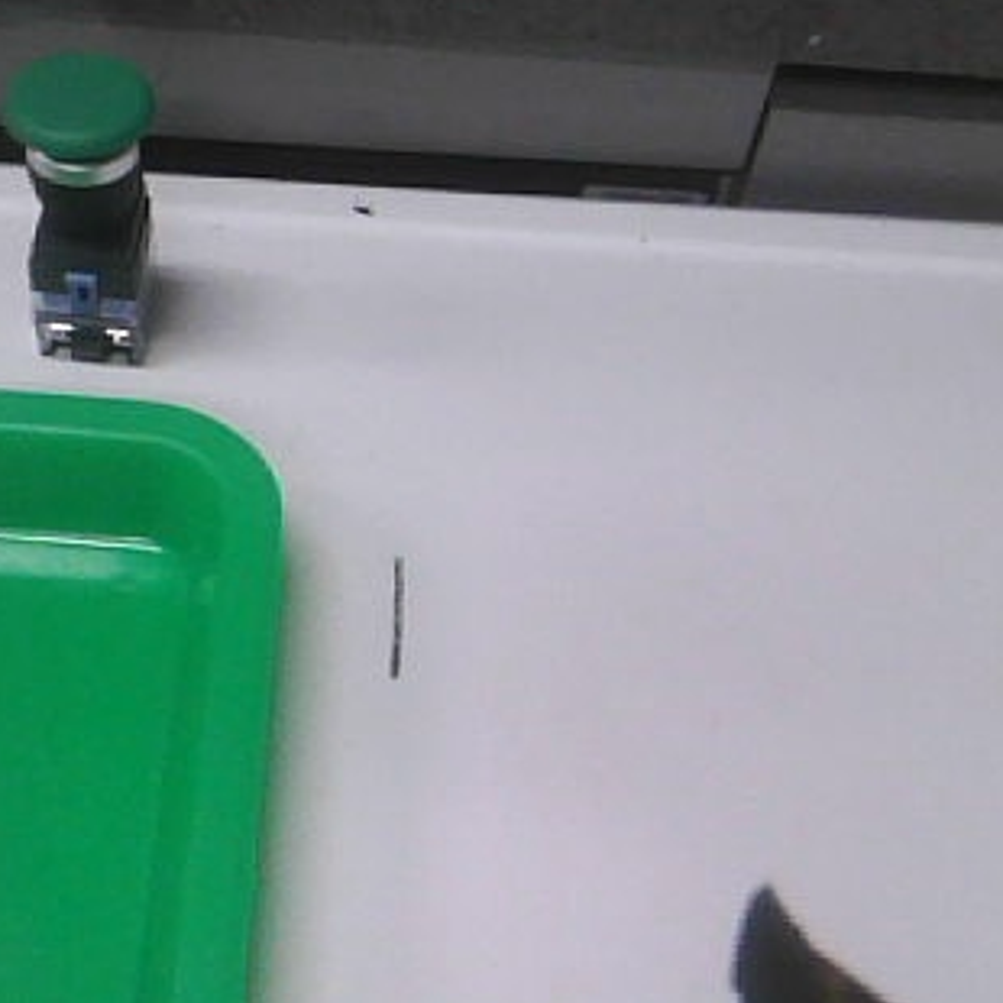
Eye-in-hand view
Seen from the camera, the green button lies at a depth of 15.6 inches.
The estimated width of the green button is 1.4 inches.
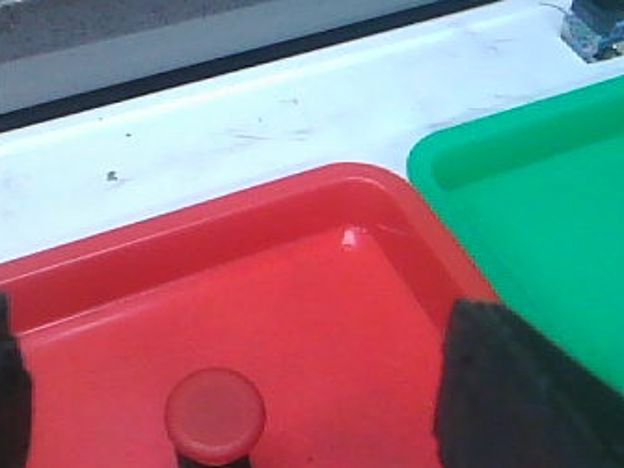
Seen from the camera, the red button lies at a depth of 13.6 inches.
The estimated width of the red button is 1.4 inches.
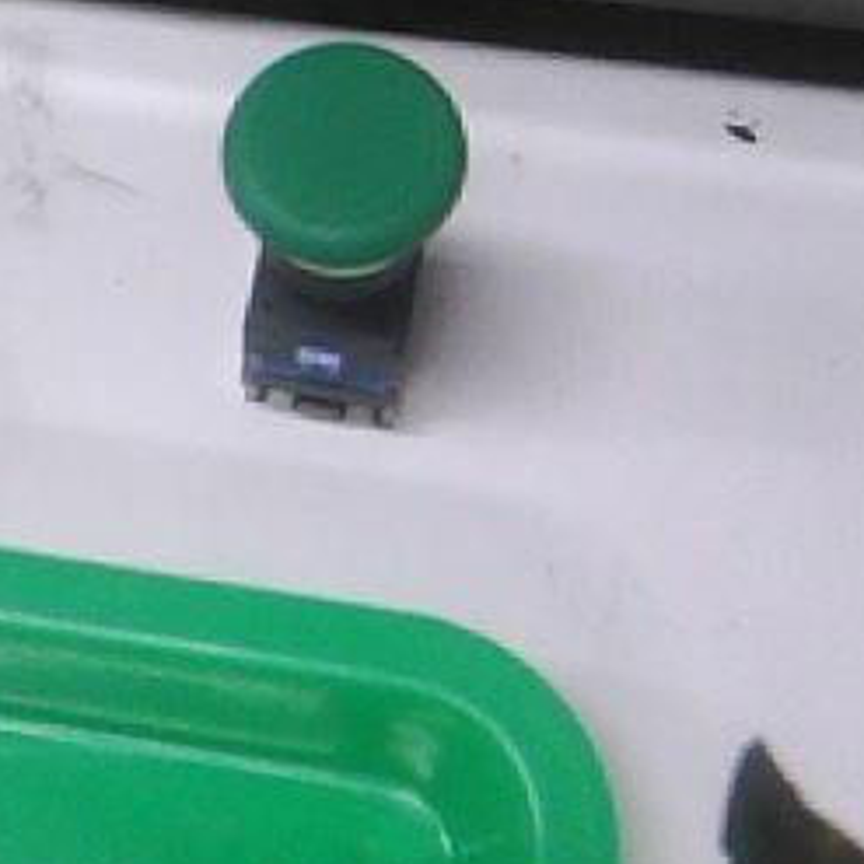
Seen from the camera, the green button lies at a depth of 10.3 inches.
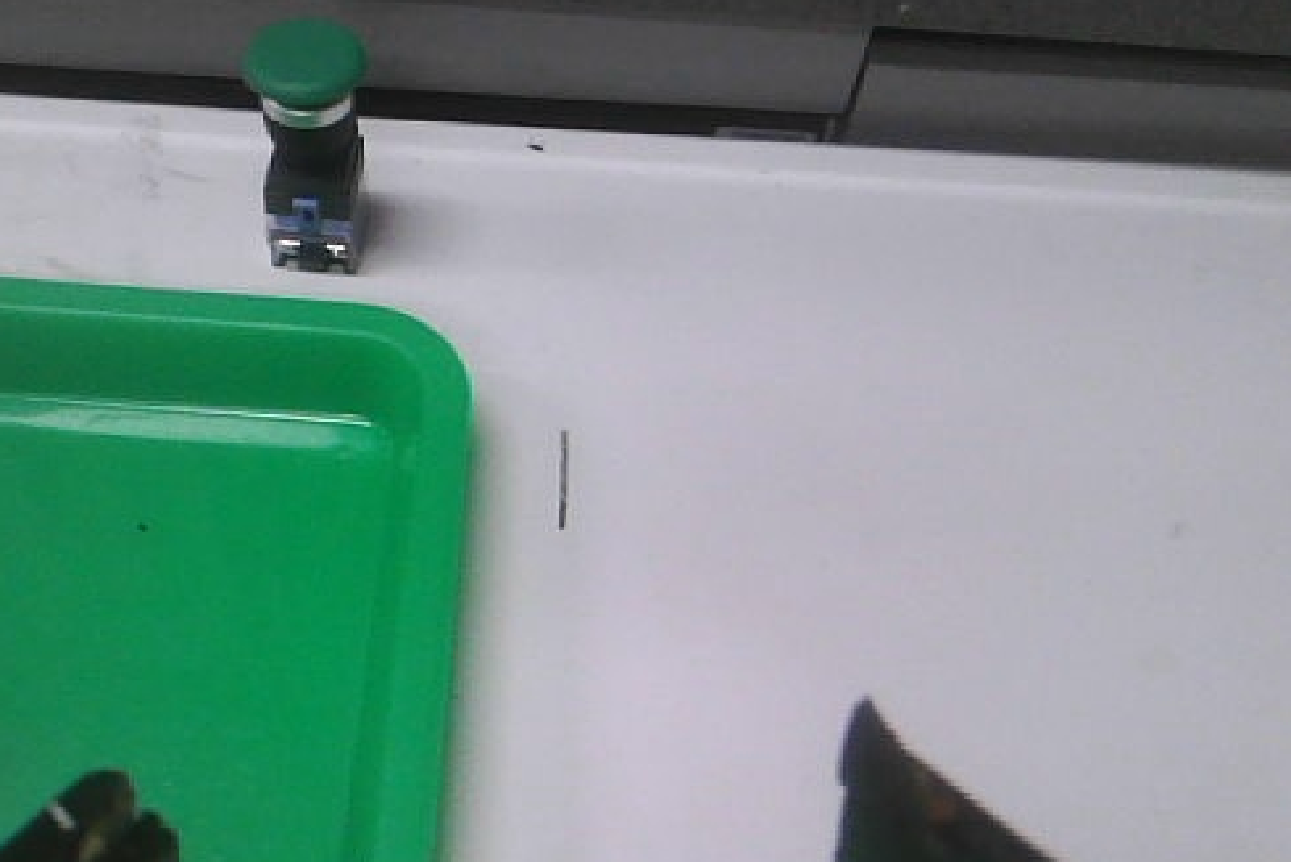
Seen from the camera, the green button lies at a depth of 15.6 inches.
